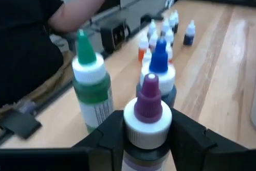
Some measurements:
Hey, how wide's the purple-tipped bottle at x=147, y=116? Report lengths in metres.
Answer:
0.011 metres.
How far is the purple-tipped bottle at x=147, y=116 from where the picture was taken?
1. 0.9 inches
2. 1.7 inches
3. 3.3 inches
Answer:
3
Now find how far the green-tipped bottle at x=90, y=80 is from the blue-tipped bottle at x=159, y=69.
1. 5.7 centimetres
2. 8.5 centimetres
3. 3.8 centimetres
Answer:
1
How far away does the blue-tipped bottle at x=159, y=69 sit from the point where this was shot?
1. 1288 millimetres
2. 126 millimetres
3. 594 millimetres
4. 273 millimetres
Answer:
2
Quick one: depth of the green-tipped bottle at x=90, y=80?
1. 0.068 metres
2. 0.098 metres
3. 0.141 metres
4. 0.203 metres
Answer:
3
